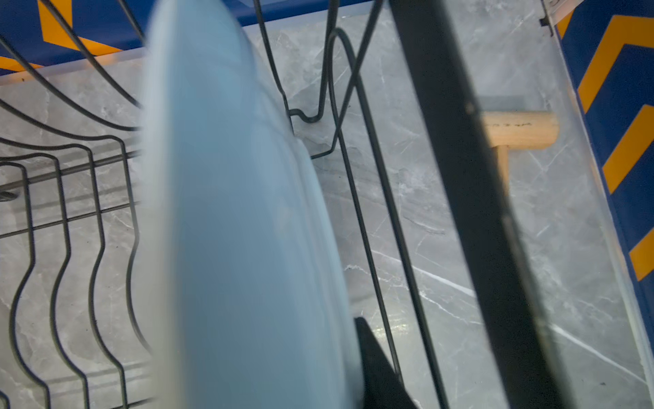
Prompt: What distance separates pixel 141,280 from the camera (cm)? Just the number.
Response: 18.8

Prompt: I want to know how far pixel 88,79 is from the camera. Give it in cm. Just the number.
Response: 20.9

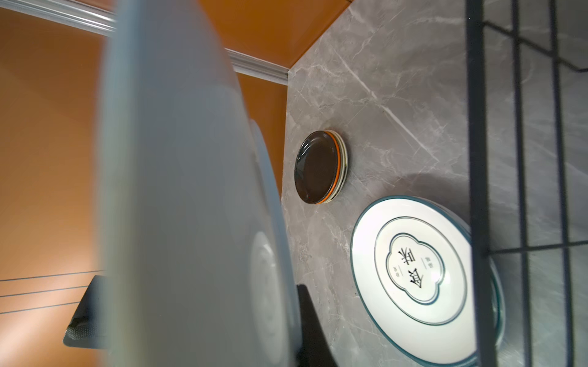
Prompt: What distance separates pixel 331,264 from the camera (cm)? Just the number.
Response: 44.7

Prompt: I want to know how far pixel 259,336 is from the camera. Give it in cm. Just the number.
Response: 7.2

